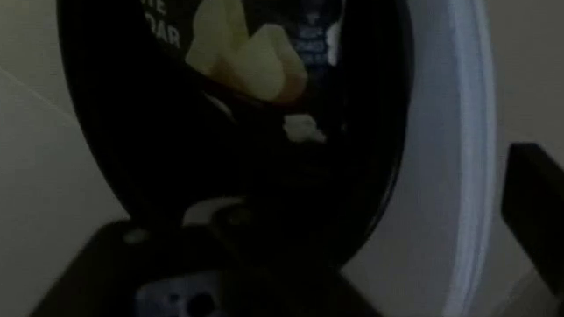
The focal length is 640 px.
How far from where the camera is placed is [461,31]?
0.23 m

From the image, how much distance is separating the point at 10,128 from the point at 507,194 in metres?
0.35

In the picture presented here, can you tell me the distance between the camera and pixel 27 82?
465 millimetres

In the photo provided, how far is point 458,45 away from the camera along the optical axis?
0.758 feet

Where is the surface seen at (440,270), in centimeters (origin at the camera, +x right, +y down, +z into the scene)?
(6.4, 4.4, 26.4)

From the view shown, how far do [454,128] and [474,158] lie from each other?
1.3 cm

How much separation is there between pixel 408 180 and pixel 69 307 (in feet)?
0.60

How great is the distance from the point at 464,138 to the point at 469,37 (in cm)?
3.8

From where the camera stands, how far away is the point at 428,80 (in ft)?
0.80

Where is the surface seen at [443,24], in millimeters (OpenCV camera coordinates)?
(59, -49, 232)

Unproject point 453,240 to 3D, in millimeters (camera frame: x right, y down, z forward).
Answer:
(67, 32, 256)

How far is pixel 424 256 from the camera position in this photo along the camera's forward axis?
0.871 ft

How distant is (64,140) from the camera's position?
1.394 feet

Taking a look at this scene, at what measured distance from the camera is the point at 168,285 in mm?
114

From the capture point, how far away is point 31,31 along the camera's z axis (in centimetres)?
44.2

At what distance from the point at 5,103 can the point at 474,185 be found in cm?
33.8

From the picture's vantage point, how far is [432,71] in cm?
24.0
